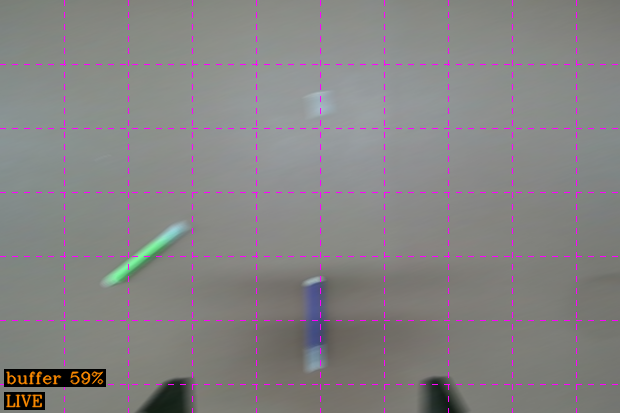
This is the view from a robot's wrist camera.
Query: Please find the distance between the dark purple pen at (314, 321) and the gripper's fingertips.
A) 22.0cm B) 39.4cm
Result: B) 39.4cm
